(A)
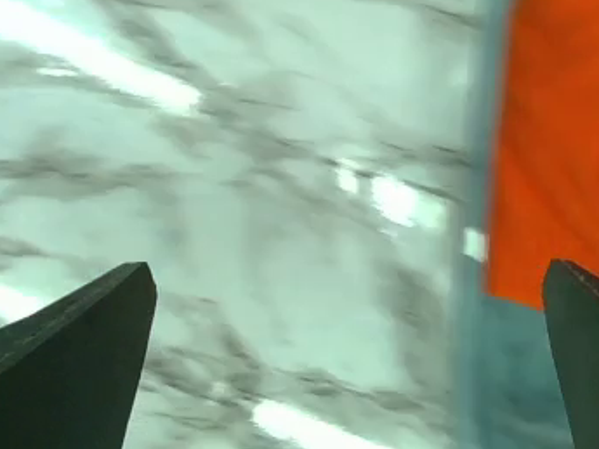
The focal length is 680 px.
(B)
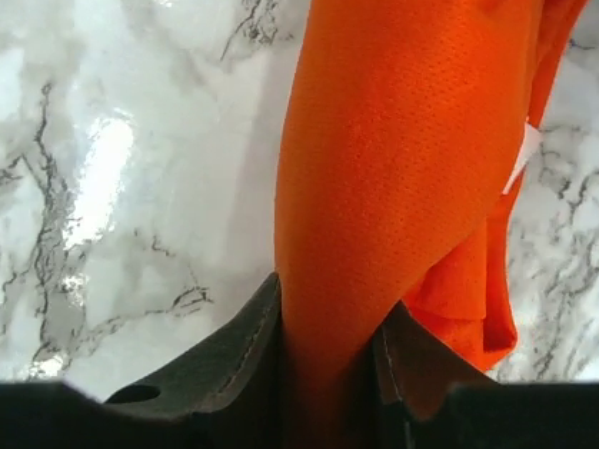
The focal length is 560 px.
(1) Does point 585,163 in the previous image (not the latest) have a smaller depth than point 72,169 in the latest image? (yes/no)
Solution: no
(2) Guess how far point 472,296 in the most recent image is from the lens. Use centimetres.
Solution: 14.8 cm
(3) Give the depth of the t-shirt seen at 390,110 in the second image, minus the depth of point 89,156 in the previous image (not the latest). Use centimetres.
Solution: -27.6 cm
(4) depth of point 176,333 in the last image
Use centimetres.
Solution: 19.5 cm
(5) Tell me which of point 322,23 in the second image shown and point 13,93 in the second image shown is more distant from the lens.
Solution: point 13,93 in the second image shown
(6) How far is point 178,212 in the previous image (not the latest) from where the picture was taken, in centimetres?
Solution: 38.0 cm
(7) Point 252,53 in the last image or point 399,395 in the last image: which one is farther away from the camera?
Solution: point 252,53 in the last image
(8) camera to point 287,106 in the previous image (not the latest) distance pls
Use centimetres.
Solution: 37.3 cm
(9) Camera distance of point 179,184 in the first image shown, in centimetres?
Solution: 37.9 cm
